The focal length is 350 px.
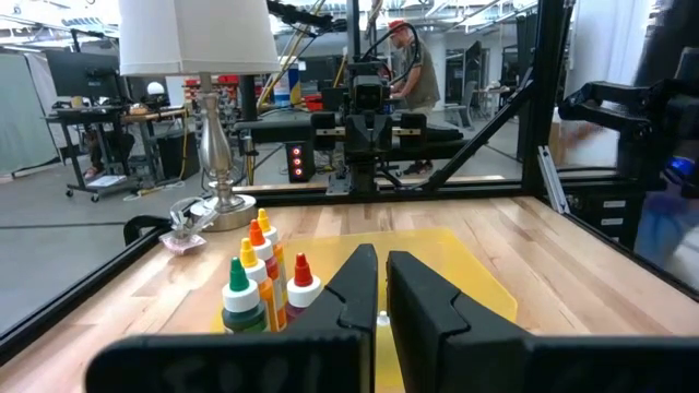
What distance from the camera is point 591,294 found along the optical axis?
1.114 ft

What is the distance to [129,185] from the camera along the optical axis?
3318mm

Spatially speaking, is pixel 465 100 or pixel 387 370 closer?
pixel 387 370

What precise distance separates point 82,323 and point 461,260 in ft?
1.360

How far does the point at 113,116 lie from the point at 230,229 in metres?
3.394

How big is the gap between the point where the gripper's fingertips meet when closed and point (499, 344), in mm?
67

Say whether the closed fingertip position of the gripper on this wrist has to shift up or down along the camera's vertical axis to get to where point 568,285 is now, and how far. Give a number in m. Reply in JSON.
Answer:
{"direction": "down", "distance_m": 0.068}

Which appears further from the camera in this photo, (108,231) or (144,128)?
(144,128)

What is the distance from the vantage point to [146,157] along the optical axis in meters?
3.279

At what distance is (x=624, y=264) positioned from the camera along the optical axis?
387mm

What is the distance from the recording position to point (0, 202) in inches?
127.05

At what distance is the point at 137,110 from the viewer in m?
3.237

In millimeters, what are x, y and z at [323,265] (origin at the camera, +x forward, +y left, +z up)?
(430, 35, -80)

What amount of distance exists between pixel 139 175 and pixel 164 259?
344.4 cm

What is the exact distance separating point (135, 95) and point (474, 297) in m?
3.782

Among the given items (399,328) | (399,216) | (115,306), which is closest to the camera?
(399,328)

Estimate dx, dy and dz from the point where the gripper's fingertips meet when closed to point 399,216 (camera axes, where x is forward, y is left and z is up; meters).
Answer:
(0.445, -0.063, -0.007)

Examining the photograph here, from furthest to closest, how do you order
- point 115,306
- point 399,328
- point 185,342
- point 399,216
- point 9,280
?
1. point 9,280
2. point 399,216
3. point 115,306
4. point 399,328
5. point 185,342

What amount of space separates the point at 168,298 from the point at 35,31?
4716 mm

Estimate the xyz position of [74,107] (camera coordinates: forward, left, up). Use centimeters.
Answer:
(310.7, 246.8, 82.5)

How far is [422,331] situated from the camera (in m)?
0.070

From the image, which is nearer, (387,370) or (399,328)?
(399,328)

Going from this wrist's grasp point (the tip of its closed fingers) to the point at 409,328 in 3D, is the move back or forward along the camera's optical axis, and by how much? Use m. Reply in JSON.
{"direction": "back", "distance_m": 0.032}

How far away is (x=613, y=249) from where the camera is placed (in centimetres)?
42.4

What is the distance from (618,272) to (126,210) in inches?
130.08

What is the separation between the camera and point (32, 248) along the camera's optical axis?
2347 mm

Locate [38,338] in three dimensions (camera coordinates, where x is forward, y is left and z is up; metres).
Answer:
(0.339, 0.304, -0.134)
